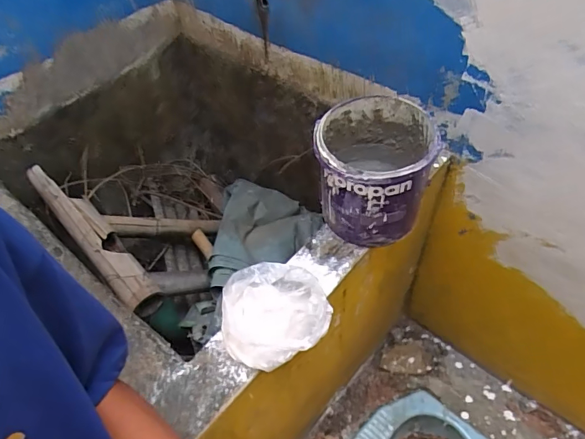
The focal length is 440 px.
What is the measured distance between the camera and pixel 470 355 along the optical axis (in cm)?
134.8

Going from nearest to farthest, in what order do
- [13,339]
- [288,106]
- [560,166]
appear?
1. [13,339]
2. [560,166]
3. [288,106]

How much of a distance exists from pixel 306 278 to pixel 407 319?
884 mm

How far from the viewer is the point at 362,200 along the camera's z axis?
0.675m

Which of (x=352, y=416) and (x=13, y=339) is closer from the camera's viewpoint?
(x=13, y=339)

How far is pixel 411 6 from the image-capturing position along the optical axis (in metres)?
0.750

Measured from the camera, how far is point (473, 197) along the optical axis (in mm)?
921

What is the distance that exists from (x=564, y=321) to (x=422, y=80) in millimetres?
620

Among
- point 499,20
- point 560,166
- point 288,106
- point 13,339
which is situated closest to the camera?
point 13,339

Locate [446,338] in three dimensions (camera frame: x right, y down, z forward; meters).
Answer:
(0.480, 0.373, 1.379)

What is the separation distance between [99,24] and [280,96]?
480 millimetres

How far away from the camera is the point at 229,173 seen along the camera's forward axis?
1.661 metres

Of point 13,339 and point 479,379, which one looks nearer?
point 13,339

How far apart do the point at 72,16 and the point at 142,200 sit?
1.743 ft

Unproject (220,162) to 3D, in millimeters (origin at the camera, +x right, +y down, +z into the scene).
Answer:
(-271, -215, 1656)

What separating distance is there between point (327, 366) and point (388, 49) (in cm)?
68.0

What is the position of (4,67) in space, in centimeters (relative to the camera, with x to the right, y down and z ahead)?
(-63.1, -33.2, 96.8)

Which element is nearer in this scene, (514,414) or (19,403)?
(19,403)

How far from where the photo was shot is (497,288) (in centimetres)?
105.5

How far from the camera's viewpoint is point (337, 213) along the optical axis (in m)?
0.729

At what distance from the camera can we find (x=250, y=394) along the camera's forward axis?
685mm

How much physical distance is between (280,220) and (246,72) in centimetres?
43.0

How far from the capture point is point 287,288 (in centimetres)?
68.1
